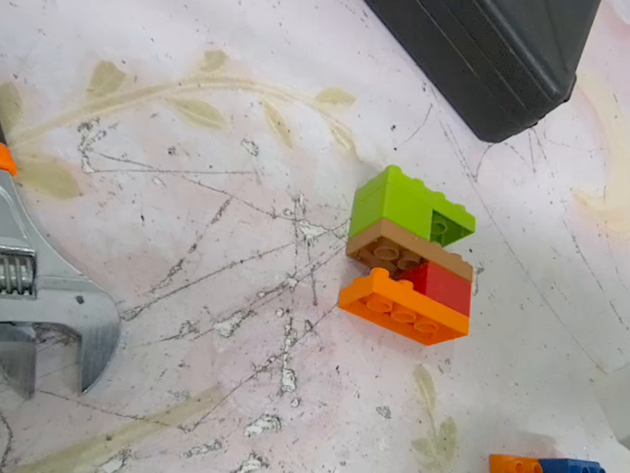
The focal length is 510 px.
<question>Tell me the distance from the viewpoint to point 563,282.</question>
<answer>37.9 centimetres</answer>
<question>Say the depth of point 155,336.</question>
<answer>21.1 centimetres</answer>
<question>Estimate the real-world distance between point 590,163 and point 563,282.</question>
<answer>12.4 centimetres</answer>
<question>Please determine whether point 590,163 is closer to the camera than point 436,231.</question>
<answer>no</answer>
